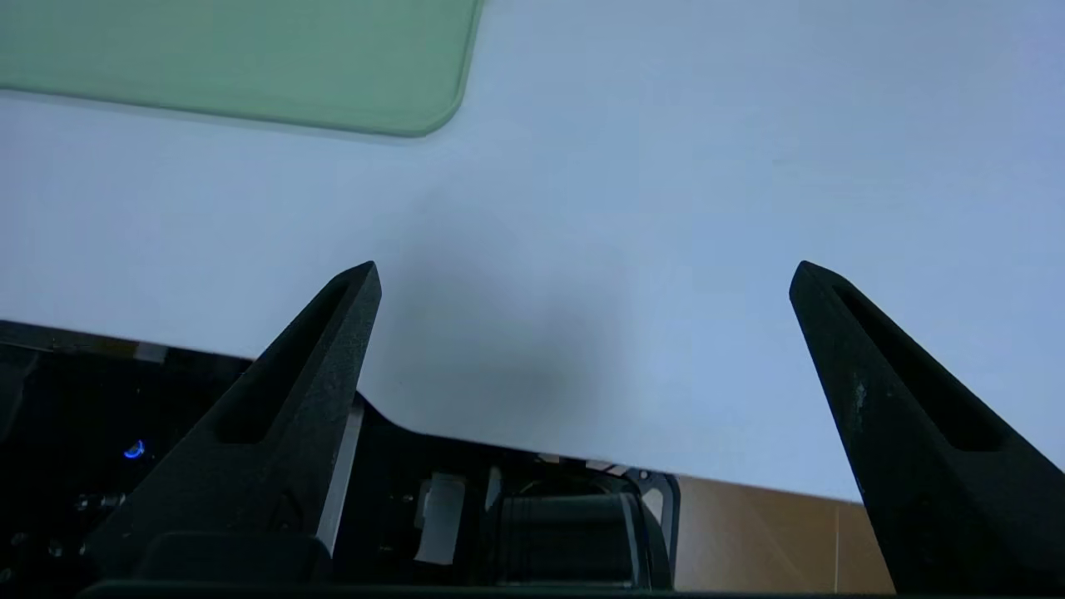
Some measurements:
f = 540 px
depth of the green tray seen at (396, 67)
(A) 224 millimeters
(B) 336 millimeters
(B) 336 millimeters
